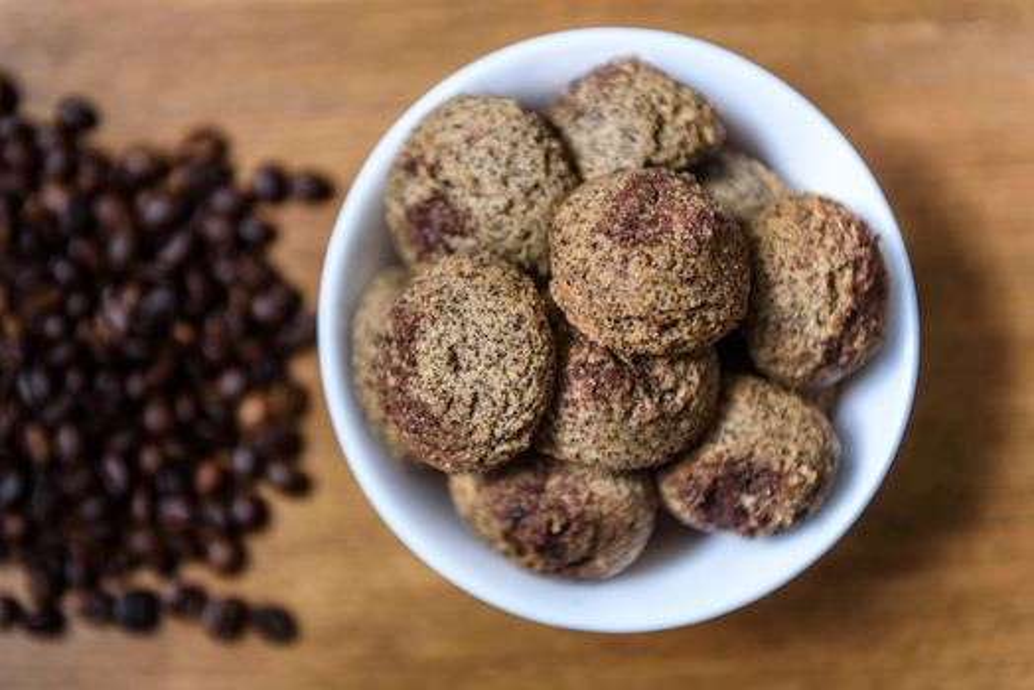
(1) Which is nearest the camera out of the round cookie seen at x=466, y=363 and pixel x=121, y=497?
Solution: the round cookie seen at x=466, y=363
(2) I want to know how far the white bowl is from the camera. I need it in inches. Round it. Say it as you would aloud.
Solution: fifteen inches
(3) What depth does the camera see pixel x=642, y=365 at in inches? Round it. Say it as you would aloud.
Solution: thirteen inches
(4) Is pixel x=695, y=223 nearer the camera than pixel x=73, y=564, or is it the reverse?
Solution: pixel x=695, y=223
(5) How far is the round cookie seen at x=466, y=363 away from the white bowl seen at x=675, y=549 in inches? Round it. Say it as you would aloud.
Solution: three inches
